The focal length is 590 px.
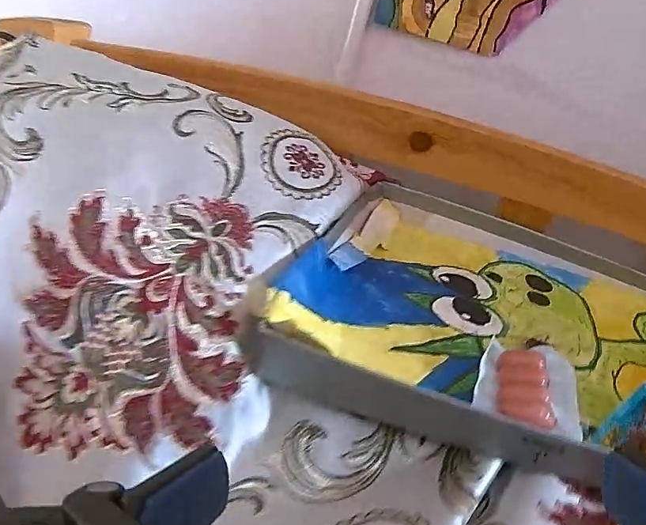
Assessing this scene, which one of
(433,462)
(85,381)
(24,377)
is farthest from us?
(433,462)

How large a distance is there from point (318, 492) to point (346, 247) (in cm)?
19.2

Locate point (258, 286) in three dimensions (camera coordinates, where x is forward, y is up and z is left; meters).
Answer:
(0.354, -0.014, 0.039)

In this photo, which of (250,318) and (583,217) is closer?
(250,318)

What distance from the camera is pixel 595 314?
1.472 feet

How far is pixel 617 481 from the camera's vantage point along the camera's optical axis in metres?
0.11

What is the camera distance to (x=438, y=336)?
391 millimetres

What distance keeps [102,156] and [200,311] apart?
4.88 inches

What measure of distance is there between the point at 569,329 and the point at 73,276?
1.167ft

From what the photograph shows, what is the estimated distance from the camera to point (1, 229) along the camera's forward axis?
0.29m

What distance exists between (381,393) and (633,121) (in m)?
0.39

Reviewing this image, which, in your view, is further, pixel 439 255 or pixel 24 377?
pixel 439 255

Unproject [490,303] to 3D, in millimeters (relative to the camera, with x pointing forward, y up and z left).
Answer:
(440, -31, -129)

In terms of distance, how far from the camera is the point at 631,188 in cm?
46.0

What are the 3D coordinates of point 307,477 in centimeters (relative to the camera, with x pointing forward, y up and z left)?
(31.0, -11.8, 1.1)

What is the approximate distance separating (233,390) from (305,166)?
18.3 centimetres

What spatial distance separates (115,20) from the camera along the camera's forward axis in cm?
59.2

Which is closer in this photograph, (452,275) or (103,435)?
(103,435)

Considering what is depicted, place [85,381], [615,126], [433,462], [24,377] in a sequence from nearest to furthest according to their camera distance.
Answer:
[24,377], [85,381], [433,462], [615,126]

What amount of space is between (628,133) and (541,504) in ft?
1.28

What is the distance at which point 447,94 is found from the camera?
540mm

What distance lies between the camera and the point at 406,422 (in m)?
0.31

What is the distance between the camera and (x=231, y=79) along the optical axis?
51.5 centimetres
